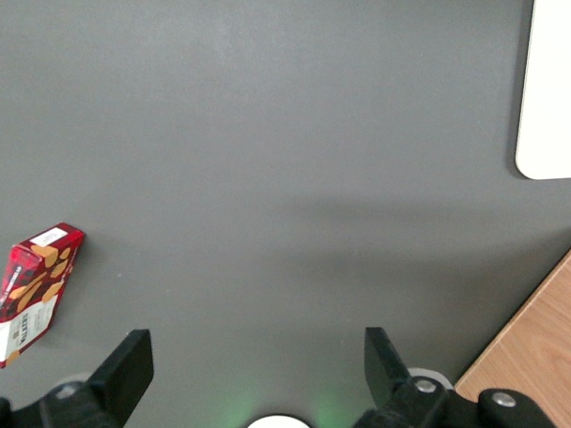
Q1. Point to the red cookie box, then give the depth in cm.
A1. (31, 294), 52.9 centimeters

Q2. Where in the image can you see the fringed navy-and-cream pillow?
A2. no fringed navy-and-cream pillow in this image

